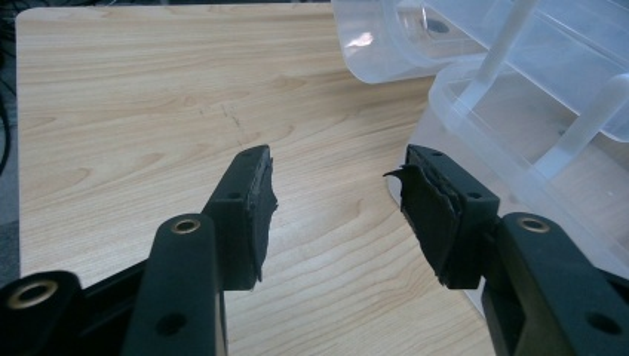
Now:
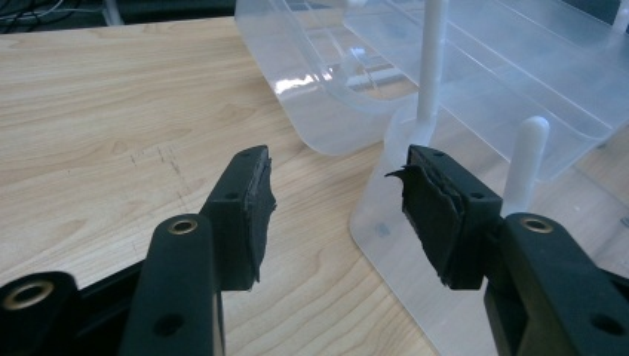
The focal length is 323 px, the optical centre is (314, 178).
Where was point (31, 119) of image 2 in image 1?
[120, 73]
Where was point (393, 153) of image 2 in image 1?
[437, 103]
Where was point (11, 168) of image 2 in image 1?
[105, 109]
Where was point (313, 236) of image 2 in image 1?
[355, 188]
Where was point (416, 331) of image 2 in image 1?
hidden
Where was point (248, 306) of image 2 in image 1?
[297, 235]
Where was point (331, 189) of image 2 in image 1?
[372, 152]
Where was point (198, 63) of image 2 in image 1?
[255, 39]
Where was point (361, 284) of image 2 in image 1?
[396, 230]
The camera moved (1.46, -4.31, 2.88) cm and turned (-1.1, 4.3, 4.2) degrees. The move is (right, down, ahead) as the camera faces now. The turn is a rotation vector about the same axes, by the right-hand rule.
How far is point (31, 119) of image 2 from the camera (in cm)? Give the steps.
Match in image 1: (120, 73)
Lens distortion: small
Without the rotation = (120, 73) rotated by (1.1, -4.3, -4.2) degrees = (76, 77)
Shift in x = 76 - 31 = 45 px
Pixels from centre = 76 - 314 = -238 px
Depth = (focal length * move right - pixels from centre * move ahead) / shift = (323 * 1.46 - (-238) * 2.88) / 45 = (471.58 - (-685.44)) / 45 = 1157.02 / 45 = 25.7 cm
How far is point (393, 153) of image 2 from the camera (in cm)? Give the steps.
Match in image 1: (437, 103)
Lens distortion: small
Without the rotation = (437, 103) rotated by (1.1, -4.3, -4.2) degrees = (405, 91)
Shift in y = 91 - 153 = -62 px
Pixels from centre = 91 - 178 = -87 px
Depth = (focal length * move down - pixels from centre * move ahead) / shift = (323 * (-4.31) - (-87) * 2.88) / (-62) = (-1392.13 - (-250.56)) / (-62) = -1141.57 / (-62) = 18.4 cm
